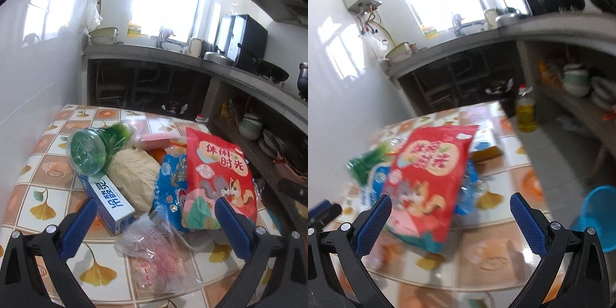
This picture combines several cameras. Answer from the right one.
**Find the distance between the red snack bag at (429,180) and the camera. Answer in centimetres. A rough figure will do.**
19 centimetres

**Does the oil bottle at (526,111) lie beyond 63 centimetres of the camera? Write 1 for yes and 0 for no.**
1

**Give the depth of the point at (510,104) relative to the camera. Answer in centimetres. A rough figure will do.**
112 centimetres

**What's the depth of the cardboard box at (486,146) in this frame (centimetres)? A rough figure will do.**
29 centimetres

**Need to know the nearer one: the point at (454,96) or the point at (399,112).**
the point at (399,112)

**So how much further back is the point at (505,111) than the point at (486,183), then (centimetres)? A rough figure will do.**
92 centimetres

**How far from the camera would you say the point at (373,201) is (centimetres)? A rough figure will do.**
23 centimetres

